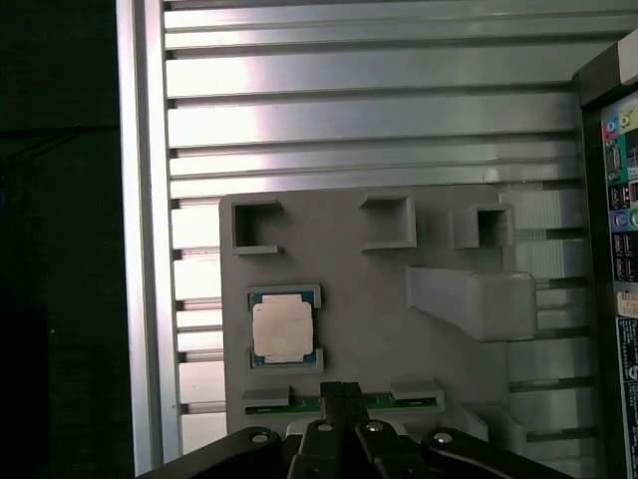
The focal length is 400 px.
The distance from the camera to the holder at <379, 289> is 0.304 m.
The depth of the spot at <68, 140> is 1.131 m.
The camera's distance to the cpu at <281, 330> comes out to 0.287 m.
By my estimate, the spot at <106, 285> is 1.126 m from the camera.
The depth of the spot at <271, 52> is 0.316 m.
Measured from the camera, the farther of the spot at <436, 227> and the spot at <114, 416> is the spot at <114, 416>.
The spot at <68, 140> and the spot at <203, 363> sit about 1.109 m from each other.
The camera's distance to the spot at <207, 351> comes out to 0.308 m.
